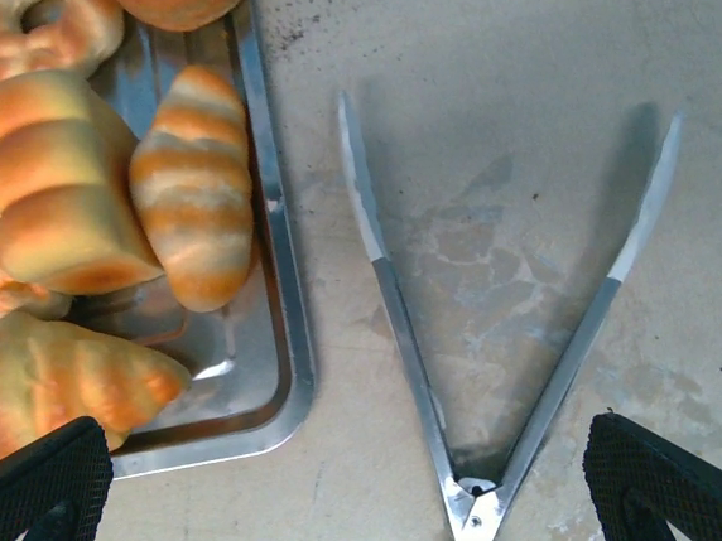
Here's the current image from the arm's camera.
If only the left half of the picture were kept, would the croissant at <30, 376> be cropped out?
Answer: no
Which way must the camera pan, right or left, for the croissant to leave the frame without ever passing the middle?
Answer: right
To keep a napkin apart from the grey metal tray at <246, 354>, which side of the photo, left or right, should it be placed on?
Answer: right
